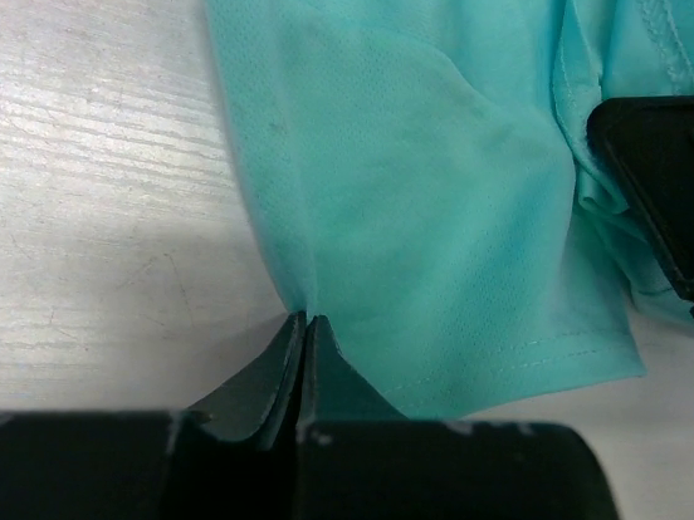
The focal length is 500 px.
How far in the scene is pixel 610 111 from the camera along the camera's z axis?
0.17 meters

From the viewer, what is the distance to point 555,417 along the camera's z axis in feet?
0.63

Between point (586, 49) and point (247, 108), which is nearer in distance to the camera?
point (247, 108)

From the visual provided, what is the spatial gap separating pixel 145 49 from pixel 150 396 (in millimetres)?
96

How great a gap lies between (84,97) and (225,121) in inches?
1.45

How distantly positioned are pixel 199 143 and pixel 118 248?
3.6cm

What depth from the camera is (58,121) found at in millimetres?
125

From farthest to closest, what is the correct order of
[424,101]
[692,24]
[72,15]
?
[692,24] > [424,101] > [72,15]

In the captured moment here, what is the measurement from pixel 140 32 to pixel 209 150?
35mm

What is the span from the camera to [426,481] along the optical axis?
0.03 m

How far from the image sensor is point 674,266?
0.466 ft

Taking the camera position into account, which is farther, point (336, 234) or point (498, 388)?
point (498, 388)

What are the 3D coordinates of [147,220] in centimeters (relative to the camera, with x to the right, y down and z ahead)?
(-5.5, -1.1, 13.4)

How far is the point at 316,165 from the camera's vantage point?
0.479 ft

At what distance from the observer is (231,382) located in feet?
0.30

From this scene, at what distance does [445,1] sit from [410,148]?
0.05 m

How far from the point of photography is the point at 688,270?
0.467ft

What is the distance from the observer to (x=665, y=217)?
0.15 m

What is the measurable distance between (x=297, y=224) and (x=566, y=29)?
11.4 centimetres

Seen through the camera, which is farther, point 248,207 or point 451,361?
point 451,361

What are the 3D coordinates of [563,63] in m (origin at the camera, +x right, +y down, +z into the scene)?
(0.074, -0.067, 0.171)

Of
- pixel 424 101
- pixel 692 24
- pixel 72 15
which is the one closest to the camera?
pixel 72 15

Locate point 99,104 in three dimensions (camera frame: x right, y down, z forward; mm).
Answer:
(-65, -41, 128)
